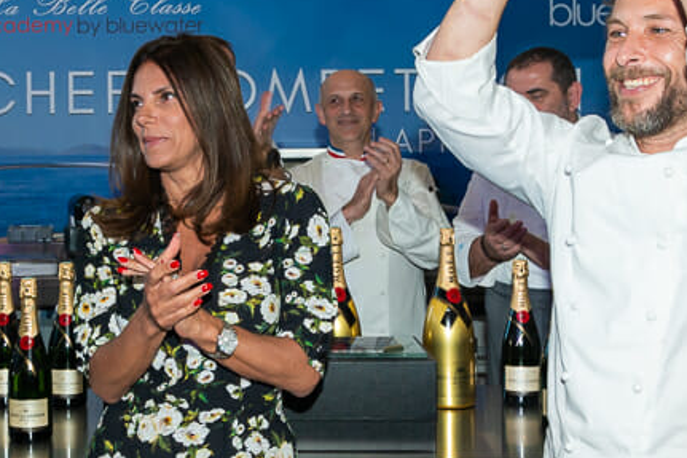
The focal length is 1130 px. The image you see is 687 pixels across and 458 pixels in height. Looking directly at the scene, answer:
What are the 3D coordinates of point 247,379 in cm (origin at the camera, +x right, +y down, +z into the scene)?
(-15, 23, 173)

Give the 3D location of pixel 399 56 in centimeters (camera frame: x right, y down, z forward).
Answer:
(25, -77, 508)

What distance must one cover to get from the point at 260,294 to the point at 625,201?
58 cm

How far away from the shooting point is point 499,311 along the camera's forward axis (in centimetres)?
335

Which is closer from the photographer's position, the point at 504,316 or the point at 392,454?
the point at 392,454

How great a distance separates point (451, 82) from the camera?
1512 millimetres

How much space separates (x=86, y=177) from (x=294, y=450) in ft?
11.6

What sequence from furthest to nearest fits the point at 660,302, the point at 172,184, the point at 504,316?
the point at 504,316, the point at 172,184, the point at 660,302

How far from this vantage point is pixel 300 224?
70.9 inches

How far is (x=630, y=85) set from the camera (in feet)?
4.72

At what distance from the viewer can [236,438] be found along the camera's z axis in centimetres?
172

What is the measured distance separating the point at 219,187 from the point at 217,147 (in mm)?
63

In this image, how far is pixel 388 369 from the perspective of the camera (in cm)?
210

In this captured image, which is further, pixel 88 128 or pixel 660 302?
pixel 88 128

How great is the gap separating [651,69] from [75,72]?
3944 millimetres

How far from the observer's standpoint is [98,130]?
506 centimetres

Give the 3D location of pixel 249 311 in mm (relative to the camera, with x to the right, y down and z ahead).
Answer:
(-146, 127, 1750)

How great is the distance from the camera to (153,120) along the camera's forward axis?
69.7 inches

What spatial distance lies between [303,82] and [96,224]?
131 inches

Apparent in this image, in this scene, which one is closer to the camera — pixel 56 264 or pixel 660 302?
pixel 660 302

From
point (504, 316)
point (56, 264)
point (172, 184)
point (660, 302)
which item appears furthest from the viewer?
point (56, 264)

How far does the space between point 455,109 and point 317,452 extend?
823 millimetres

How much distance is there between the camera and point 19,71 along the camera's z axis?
16.3 feet
